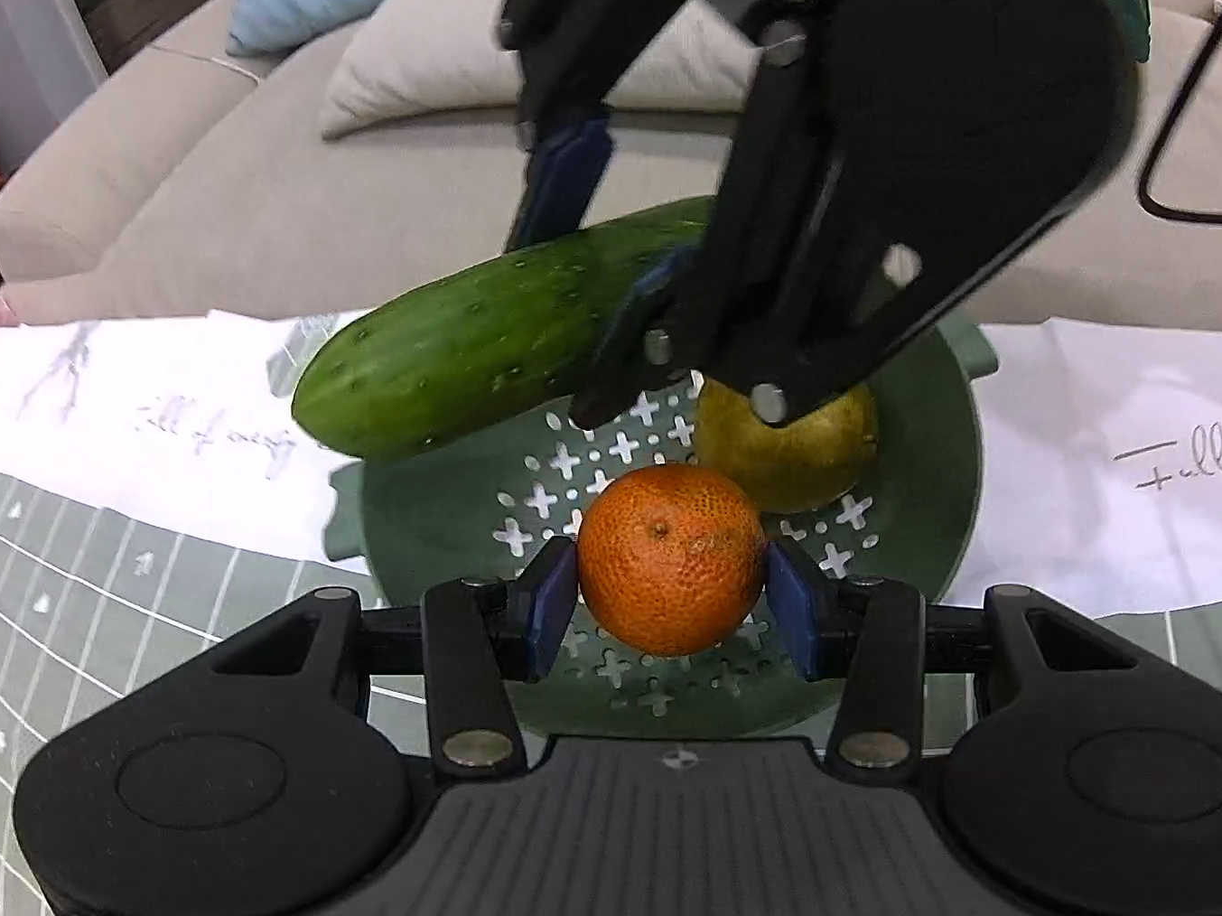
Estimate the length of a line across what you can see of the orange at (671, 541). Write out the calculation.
Real size: about 4.5 cm
Opposite edges: (671, 464), (671, 656)
Apparent size = 656 - 464 = 192 px
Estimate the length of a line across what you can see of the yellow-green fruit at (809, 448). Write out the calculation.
Real size: about 6.5 cm
Opposite edges: (693, 444), (875, 451)
Apparent size = sqrt((875 - 693)^2 + (451 - 444)^2) = 182 px
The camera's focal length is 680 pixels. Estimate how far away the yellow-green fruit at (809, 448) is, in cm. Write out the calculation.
Depth = focal length * real size / apparent size = 680 * 6.5 / 182 = 24.3 cm
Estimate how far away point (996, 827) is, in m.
0.04
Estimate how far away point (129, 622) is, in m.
0.25
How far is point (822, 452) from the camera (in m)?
0.22
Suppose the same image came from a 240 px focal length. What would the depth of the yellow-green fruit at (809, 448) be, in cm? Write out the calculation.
Depth = focal length * real size / apparent size = 240 * 6.5 / 182 = 8.6 cm
